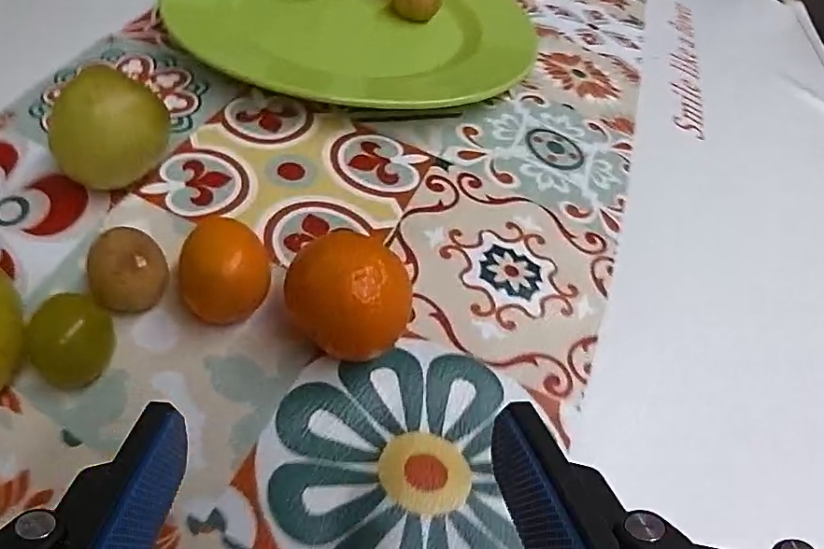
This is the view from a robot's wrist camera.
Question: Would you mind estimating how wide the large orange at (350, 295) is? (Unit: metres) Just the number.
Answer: 0.039

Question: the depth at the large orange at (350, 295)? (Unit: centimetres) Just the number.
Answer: 16.4

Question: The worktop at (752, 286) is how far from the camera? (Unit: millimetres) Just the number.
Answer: 235

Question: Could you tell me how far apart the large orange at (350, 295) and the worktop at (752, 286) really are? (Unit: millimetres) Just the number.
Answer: 215

